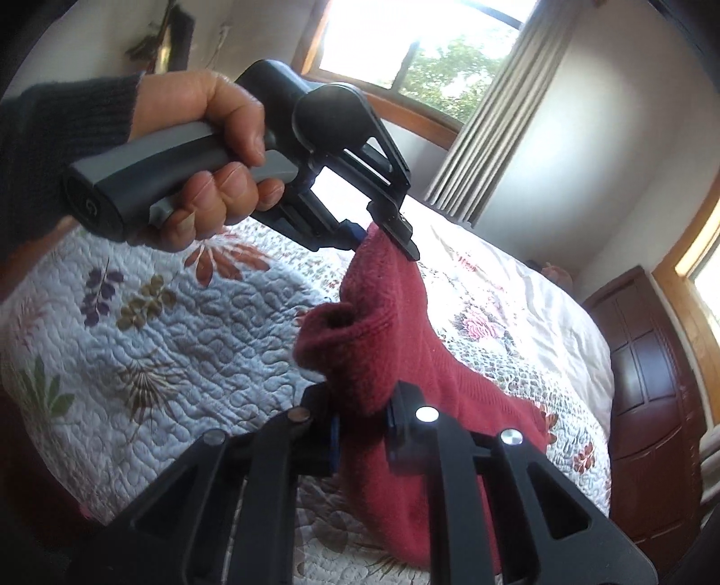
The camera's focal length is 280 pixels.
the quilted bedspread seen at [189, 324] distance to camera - 25.8 centimetres
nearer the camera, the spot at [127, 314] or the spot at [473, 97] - the spot at [127, 314]
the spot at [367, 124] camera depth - 13.3 centimetres
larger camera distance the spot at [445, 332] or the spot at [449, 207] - the spot at [449, 207]
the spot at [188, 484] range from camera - 4.8 centimetres
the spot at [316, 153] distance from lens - 14.9 centimetres
